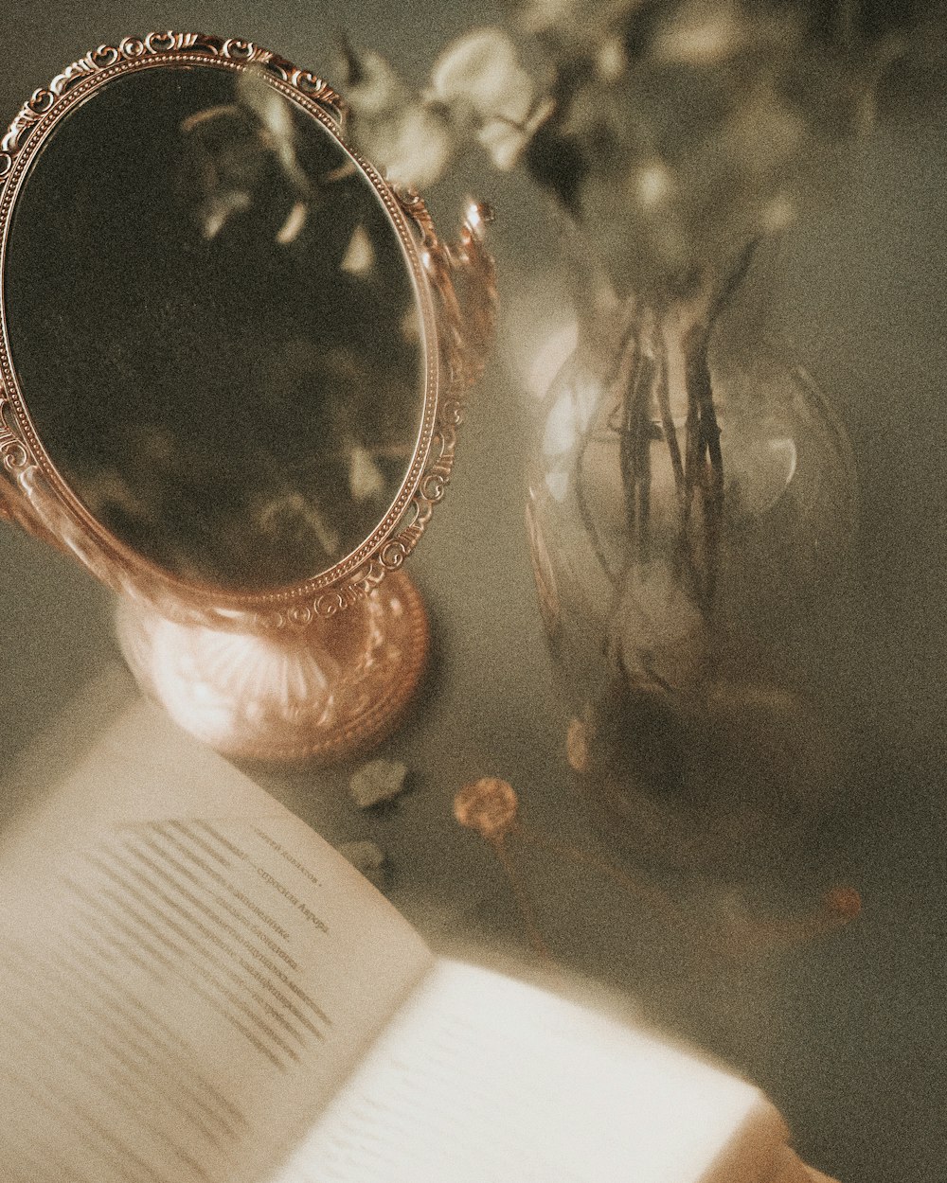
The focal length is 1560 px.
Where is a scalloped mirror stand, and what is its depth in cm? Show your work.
Location: (287, 676)
Opposite edges: (137, 680), (424, 668)
Size in pixels = √((424 - 137)² + (680 - 668)²) = 287 px
Physical size ≈ 9.5 cm
Distance = focal length · physical size / size in pixels = 1560 · 9.5 / 287 = 51.6 cm
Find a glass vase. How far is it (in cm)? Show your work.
Location: (692, 585)
Opposite edges: (664, 306), (721, 869)
Size in pixels = √((721 - 664)² + (869 - 306)²) = 566 px
Physical size ≈ 17.6 cm
Distance = focal length · physical size / size in pixels = 1560 · 17.6 / 566 = 48.5 cm
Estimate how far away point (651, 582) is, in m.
0.475
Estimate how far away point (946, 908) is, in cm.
48.1
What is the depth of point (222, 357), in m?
0.448
